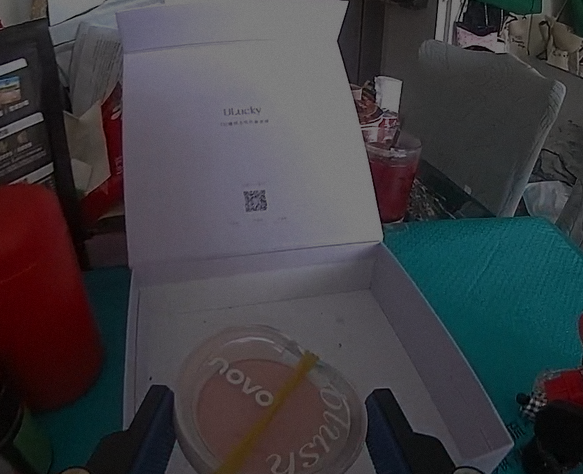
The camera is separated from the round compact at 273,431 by 10.1 centimetres.
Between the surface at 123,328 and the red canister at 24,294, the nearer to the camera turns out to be the red canister at 24,294.
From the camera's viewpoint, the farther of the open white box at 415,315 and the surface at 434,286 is the surface at 434,286.
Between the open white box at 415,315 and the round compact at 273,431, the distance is 25.1 centimetres.
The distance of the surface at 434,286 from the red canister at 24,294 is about 36.7 centimetres.
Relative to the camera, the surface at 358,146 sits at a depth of 39.9 centimetres.
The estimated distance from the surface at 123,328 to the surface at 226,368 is 28.0 centimetres.
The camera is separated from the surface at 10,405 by 20.3 centimetres.
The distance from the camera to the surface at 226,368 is 11.1 centimetres.
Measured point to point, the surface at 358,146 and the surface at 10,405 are 35.7 centimetres apart.
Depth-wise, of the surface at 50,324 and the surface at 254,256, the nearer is the surface at 50,324.
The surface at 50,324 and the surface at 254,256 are 17.4 centimetres apart.
